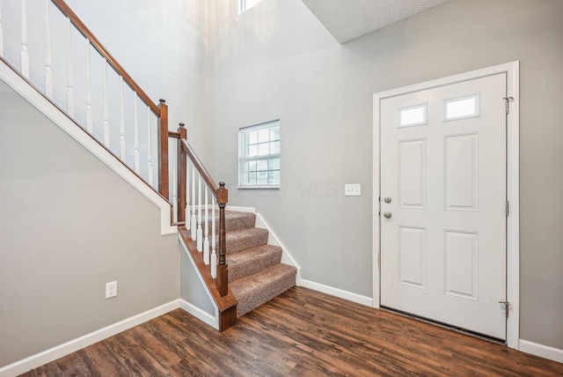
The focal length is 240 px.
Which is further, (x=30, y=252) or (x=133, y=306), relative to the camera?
(x=133, y=306)

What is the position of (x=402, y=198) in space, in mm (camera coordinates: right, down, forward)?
(1107, 93, 2211)

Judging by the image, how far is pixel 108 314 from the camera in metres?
1.92

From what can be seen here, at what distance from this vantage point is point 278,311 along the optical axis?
229 cm

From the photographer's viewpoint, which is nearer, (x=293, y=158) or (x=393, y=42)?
(x=393, y=42)

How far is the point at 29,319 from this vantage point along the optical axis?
1588 mm

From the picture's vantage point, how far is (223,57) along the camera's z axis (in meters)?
3.79

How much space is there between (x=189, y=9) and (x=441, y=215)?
4.45 m

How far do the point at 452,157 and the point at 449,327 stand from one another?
54.9 inches

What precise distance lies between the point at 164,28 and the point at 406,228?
410 centimetres

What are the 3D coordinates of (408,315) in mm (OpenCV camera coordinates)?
(1143, 1143, 2172)

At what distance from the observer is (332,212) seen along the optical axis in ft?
8.66

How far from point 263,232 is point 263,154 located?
3.50 feet

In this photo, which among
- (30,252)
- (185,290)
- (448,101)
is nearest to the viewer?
(30,252)

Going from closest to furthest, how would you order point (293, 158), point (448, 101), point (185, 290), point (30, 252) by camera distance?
point (30, 252) < point (448, 101) < point (185, 290) < point (293, 158)

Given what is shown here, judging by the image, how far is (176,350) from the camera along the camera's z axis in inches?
68.9

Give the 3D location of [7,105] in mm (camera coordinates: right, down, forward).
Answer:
(-1739, -527, 1532)

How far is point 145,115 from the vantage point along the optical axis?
3.27m

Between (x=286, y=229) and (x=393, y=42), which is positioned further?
(x=286, y=229)

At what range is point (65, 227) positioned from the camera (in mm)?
1732

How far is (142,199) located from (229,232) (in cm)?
115

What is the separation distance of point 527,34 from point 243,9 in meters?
3.38

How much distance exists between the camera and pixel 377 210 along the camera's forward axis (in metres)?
2.33
